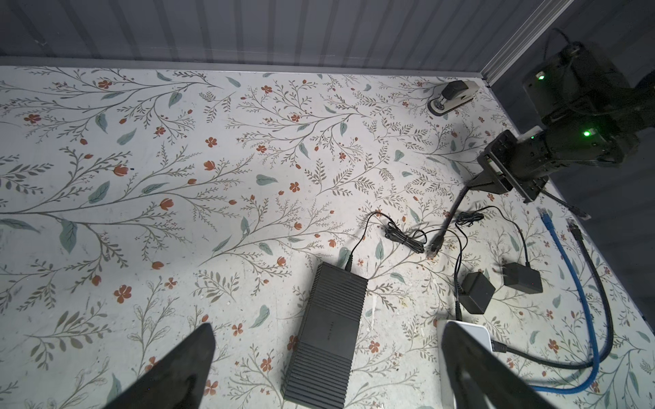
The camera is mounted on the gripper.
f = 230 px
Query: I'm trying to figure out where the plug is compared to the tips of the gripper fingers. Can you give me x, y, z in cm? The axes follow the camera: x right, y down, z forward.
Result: 17.8, 1.6, 28.8
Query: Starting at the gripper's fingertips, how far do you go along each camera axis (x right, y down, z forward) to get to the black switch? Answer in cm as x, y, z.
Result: 0.8, 7.1, 18.7
